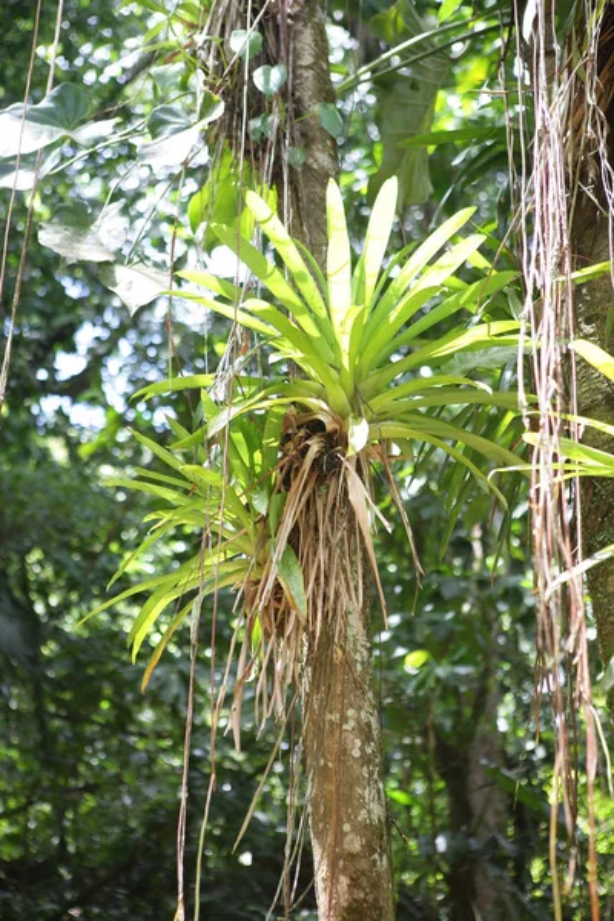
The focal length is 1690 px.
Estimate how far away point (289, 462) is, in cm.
306.2
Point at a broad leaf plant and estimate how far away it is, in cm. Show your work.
Pixel: (321, 432)
Edge pixels: (146, 680), (464, 211)
Size in pixels = √((464 - 146)² + (680 - 211)²) = 567 px
Actual size ≈ 101.8 cm
Distance from the camera = focal length · actual size / size in pixels = 1690 · 101.8 / 567 = 303.4 cm
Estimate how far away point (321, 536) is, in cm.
297.1
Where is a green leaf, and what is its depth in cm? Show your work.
Pixel: (338, 264)
Edge pixels: (333, 180), (343, 353)
Size in pixels = √((343 - 333)² + (353 - 180)²) = 173 px
Actual size ≈ 30.4 cm
Distance from the camera = focal length · actual size / size in pixels = 1690 · 30.4 / 173 = 297.0 cm
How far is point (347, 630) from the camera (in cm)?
302.0
